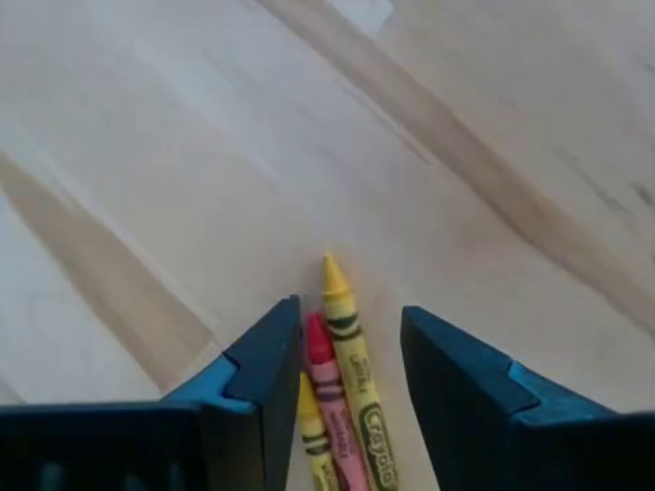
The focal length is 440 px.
fingertips to the red crayon at (x=328, y=397) (cm; use signs: + is right and down and forward): -1, 3, 1
